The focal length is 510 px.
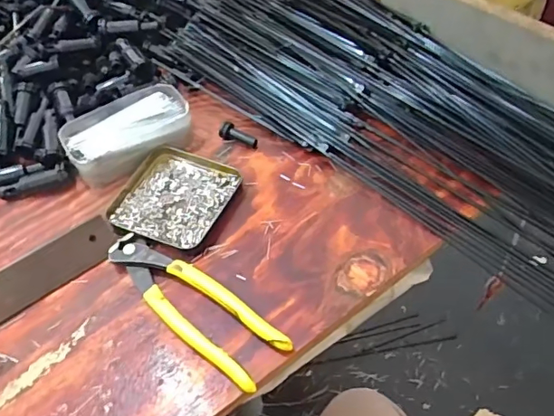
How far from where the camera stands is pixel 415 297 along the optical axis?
3.832 feet

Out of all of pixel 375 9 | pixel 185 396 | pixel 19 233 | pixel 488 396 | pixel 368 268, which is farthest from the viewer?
pixel 488 396

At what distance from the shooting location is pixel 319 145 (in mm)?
476

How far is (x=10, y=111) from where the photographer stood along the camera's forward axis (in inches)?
20.43

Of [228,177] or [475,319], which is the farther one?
[475,319]

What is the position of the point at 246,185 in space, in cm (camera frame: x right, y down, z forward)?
(-2.8, -2.0, 47.0)

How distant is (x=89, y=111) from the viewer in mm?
497

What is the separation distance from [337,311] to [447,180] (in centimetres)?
16.1

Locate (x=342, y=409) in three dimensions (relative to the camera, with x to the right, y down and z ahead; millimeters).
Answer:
(74, 228, 580)

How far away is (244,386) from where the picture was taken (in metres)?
0.345

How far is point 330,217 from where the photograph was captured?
1.435 ft

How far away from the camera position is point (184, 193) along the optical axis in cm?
46.4

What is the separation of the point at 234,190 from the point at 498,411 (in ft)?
2.704

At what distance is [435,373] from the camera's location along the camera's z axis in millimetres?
1048

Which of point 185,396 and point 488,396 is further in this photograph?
point 488,396

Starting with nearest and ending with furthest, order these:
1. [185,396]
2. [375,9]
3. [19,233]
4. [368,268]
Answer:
[185,396] → [368,268] → [19,233] → [375,9]

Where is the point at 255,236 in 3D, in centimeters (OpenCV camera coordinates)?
(-1.8, 2.4, 43.4)

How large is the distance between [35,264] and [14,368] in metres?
0.082

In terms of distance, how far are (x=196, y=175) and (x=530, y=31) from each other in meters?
0.324

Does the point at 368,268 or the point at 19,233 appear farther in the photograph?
the point at 19,233

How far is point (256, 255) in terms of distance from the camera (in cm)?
42.2

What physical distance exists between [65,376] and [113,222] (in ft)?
0.430

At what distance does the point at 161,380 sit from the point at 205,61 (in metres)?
0.337
